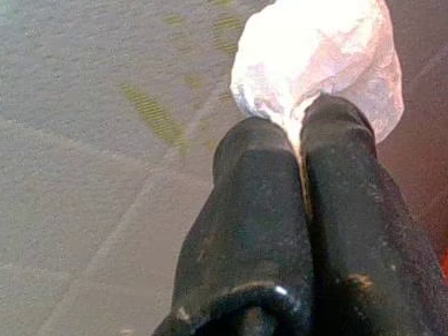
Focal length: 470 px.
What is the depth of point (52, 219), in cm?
26.4
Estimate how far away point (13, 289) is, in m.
0.29
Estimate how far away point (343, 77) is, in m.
0.10
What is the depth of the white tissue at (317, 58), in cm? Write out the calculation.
Real size ≈ 3.6 cm
Edges: (233, 67), (395, 51)
Size in pixels = sqrt((395 - 233)^2 + (67 - 51)^2) = 163 px
Depth = focal length * real size / size in pixels = 470 * 3.6 / 163 = 10.4 cm
